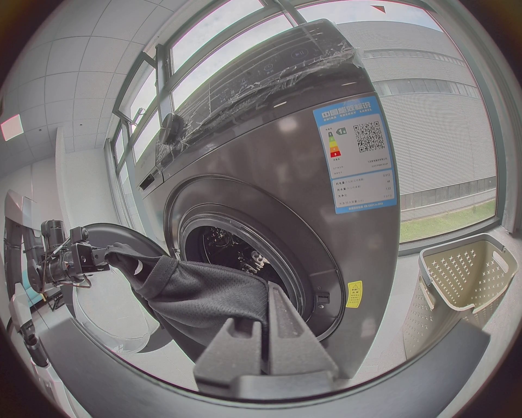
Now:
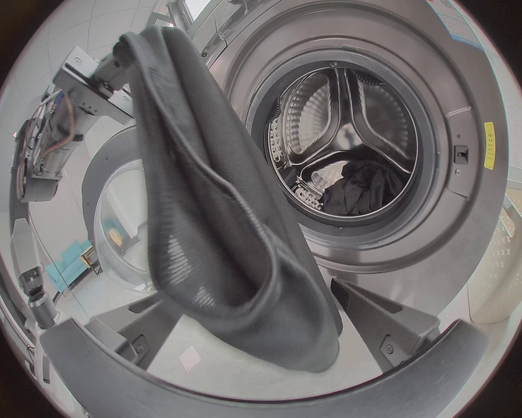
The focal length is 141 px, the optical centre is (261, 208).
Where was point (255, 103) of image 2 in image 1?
[185, 234]
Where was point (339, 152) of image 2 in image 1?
hidden
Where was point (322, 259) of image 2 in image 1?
hidden
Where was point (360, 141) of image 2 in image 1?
hidden
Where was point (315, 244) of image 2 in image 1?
hidden
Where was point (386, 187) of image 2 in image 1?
hidden
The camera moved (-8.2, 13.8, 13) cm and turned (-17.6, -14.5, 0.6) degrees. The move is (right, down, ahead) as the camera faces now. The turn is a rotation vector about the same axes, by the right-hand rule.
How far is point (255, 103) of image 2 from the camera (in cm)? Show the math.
Match in image 1: (185, 234)
Lens distortion: too large to triangulate
Depth by eye ~ 20.2 cm
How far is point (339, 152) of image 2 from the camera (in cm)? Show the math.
Match in image 1: hidden, so can't triangulate
Depth by eye ~ 40.4 cm
